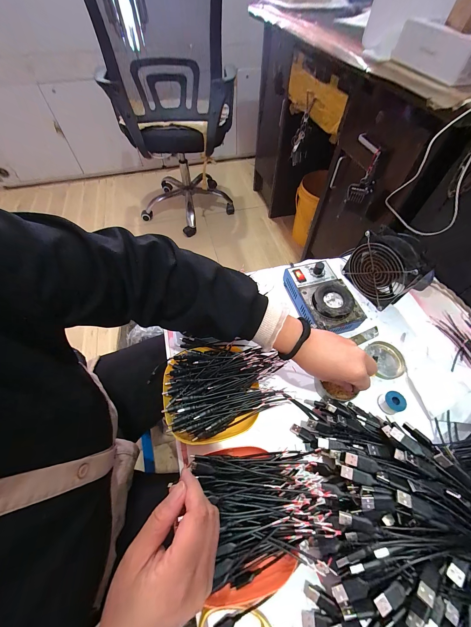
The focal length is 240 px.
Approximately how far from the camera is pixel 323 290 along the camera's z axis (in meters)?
0.42

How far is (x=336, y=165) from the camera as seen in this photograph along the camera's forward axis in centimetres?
78.4

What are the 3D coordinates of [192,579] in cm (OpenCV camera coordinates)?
(-3.3, 20.1, 17.8)

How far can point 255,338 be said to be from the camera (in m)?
0.31

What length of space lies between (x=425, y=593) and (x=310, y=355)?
235 millimetres

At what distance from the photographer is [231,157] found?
5.841 feet

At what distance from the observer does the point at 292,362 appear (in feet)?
1.34

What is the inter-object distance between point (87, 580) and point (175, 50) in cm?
186.7

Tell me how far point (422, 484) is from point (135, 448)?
0.40 metres

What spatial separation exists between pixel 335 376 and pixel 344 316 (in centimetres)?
14.7

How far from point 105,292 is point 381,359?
17.40 inches

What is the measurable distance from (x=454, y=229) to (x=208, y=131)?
974 millimetres

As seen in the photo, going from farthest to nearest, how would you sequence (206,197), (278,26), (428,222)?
(206,197), (278,26), (428,222)

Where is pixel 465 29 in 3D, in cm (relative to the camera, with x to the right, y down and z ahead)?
(37.2, -46.0, 38.2)

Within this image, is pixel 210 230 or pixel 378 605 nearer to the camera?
pixel 378 605

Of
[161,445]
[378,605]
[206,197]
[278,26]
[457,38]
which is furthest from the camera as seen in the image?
[206,197]

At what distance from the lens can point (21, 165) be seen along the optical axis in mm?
1325

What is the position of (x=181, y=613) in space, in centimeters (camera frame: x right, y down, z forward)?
(-3.8, 21.4, 16.8)

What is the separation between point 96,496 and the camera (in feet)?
0.79

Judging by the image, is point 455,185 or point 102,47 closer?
point 455,185

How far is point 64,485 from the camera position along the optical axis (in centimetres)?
21.1

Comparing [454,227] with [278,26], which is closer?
[454,227]

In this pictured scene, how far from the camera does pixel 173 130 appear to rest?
0.98 m
